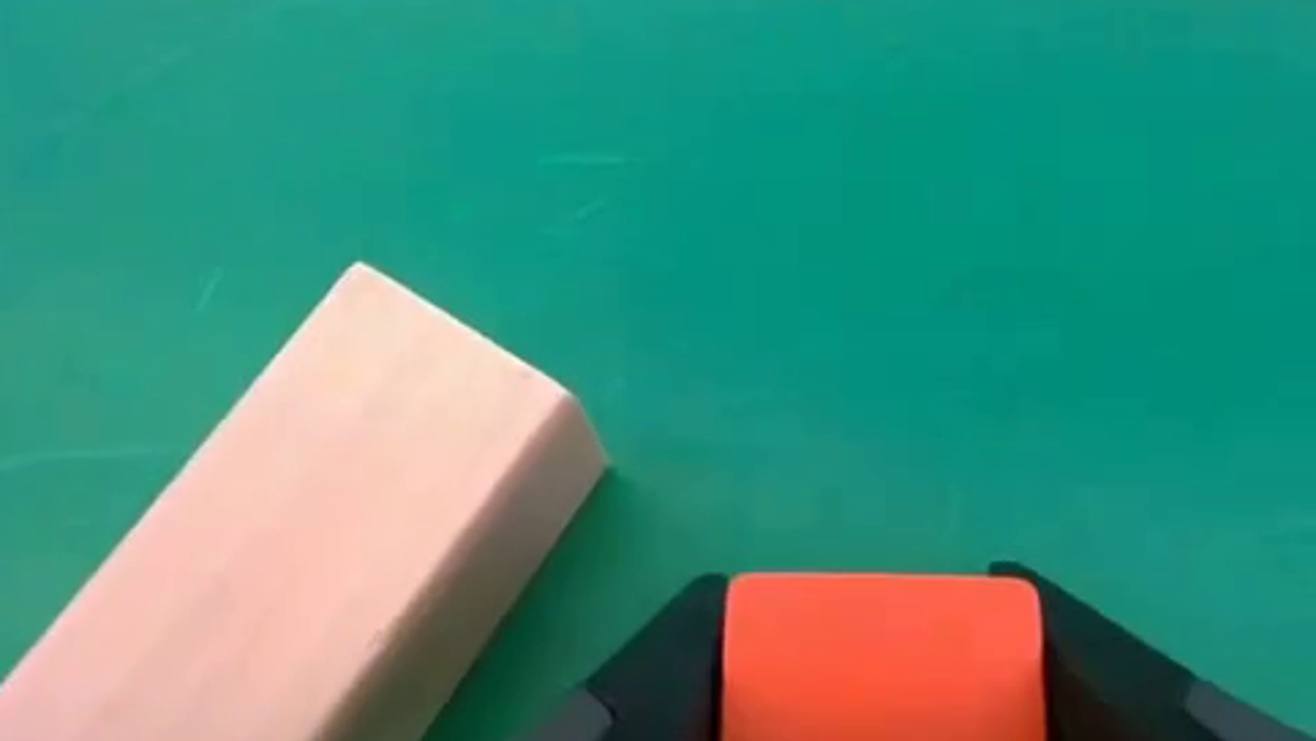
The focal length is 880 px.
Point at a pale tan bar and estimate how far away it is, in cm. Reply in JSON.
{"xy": [265, 576], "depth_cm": 8.1}
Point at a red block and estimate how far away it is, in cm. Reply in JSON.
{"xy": [884, 739], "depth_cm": 8.0}
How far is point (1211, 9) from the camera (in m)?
0.136
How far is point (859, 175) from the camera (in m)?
0.126
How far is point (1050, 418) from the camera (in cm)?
11.7
